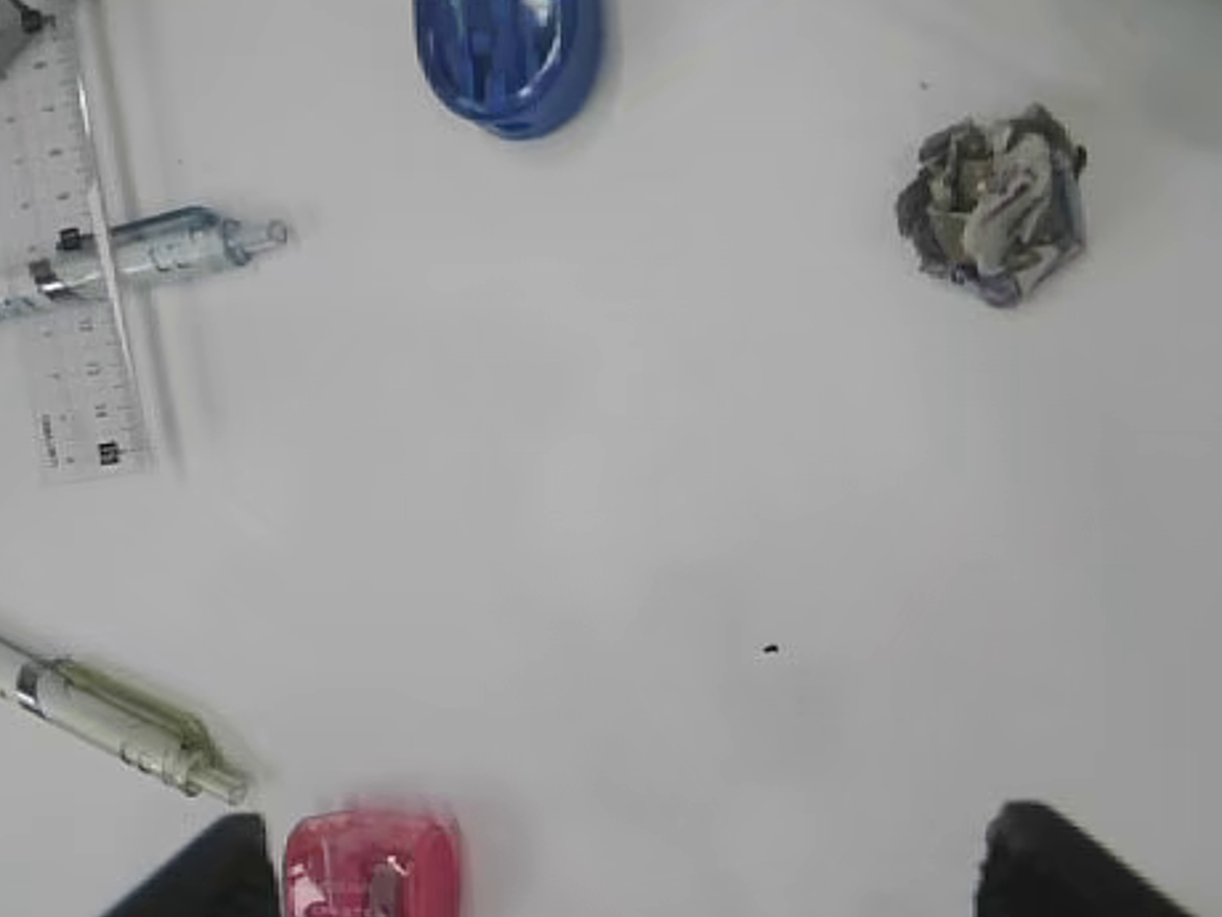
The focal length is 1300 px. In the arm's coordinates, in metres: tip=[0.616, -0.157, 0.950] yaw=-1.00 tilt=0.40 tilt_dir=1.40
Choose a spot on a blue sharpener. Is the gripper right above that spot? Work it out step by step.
Blue sharpener: at (511, 51)
Spot straight below the gripper: (832, 576)
Offset right in the picture ≈ -0.065 m
Offset up in the picture ≈ 0.106 m
Picture right, in the arm's axes = (cos(yaw), sin(yaw)) = (cos(-1.00), sin(-1.00)) = (0.540, -0.841)
Picture up, in the arm's axes = (-sin(yaw), cos(yaw)) = (0.841, 0.540)
Move = offset right · picture right + offset up · picture up = -0.065 · (0.540, -0.841) + 0.106 · (0.841, 0.540) = (0.054, 0.112) m
Goal = tip + move = (0.616, -0.157) + (0.054, 0.112) = (0.670, -0.045) m
Distance to move = √(0.054² + 0.112²) = 0.124 m
Lined up (within 0.02 m)? 0.124 ≥ 0.02, so no
